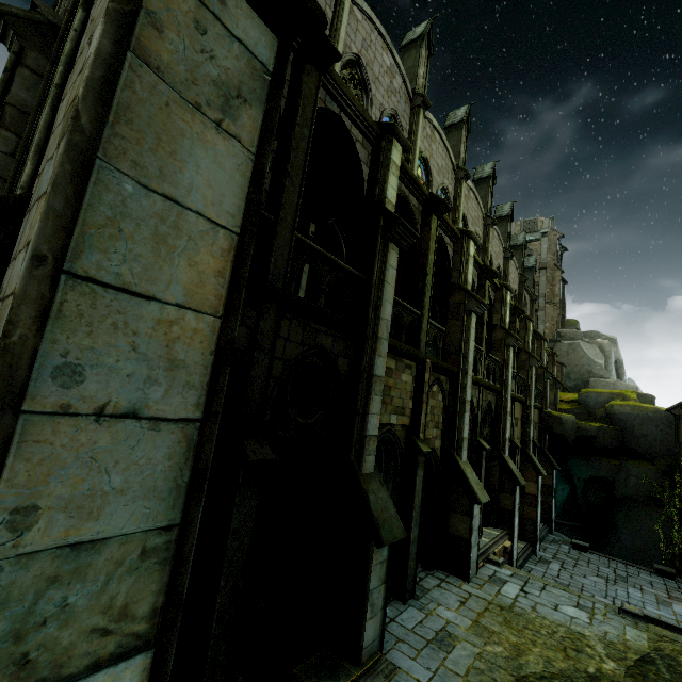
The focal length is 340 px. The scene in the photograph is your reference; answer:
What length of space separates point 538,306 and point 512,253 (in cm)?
1493

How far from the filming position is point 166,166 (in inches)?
71.6

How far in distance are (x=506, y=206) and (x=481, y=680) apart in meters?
33.7

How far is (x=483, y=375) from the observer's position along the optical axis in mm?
15258

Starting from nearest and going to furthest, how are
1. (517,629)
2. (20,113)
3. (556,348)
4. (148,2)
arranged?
1. (148,2)
2. (20,113)
3. (517,629)
4. (556,348)

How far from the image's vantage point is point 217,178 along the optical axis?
6.72 feet

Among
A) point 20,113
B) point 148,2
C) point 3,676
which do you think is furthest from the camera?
point 20,113

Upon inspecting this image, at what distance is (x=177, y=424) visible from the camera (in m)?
1.85

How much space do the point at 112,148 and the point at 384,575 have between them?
26.5ft

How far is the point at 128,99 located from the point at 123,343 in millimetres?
1200

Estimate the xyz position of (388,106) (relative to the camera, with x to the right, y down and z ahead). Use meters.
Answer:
(2.12, -10.48, 15.21)

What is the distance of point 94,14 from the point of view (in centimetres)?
346

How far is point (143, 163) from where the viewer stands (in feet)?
5.67

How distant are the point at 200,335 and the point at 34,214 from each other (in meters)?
2.13

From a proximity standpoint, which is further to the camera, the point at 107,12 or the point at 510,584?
the point at 510,584

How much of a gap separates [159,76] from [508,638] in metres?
11.7

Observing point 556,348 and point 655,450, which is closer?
point 655,450

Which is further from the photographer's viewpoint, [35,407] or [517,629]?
[517,629]

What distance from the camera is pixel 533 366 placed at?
21.8 metres

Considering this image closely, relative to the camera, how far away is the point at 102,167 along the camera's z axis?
159 cm

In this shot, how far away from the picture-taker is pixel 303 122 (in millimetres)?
6609

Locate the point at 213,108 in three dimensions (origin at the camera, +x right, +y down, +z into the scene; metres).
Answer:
(-0.76, -1.39, 2.03)

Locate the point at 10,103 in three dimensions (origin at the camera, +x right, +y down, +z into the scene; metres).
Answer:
(-5.33, -3.82, 5.50)
